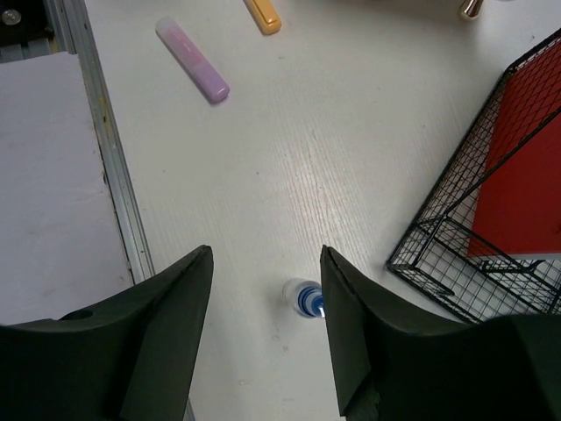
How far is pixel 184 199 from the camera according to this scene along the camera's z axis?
0.37 metres

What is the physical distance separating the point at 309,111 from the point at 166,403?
1.179 ft

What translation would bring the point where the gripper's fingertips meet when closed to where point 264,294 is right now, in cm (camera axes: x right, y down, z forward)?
(-1.1, 6.7, 21.5)

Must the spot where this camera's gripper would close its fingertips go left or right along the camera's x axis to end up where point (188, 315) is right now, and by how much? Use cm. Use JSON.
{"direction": "left", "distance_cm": 2.3}

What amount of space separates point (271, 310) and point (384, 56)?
0.33 m

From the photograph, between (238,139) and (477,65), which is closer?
(238,139)

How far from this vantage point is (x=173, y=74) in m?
0.39

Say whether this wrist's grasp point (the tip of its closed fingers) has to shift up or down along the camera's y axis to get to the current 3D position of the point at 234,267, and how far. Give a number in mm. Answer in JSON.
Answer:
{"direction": "down", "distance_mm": 38}

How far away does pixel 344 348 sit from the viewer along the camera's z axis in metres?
0.10

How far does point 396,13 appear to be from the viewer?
1.407ft

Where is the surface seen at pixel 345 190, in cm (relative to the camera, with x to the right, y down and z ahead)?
(7.3, -2.8, 38.9)

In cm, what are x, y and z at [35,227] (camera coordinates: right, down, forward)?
(-25.5, 1.2, 35.3)

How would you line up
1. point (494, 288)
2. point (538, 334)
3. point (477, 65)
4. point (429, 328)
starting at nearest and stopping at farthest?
point (538, 334), point (429, 328), point (494, 288), point (477, 65)

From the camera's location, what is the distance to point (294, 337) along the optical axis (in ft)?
1.18

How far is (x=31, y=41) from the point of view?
38.5 cm

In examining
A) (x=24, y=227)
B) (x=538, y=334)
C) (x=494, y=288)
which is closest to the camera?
(x=538, y=334)

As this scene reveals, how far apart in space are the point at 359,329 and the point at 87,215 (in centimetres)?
35.7

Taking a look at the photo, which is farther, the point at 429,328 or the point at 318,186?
the point at 318,186

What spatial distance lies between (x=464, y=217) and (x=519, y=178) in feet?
0.24

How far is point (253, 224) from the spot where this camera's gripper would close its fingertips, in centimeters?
22.6

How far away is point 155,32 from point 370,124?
27.4 cm

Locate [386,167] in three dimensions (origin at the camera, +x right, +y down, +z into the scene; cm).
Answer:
(12.2, -5.5, 39.7)

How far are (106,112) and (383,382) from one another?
409mm

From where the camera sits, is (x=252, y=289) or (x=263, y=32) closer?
(x=252, y=289)

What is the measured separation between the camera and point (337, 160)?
1.291ft

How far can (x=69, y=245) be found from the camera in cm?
35.2

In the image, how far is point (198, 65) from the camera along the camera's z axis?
1.254 ft
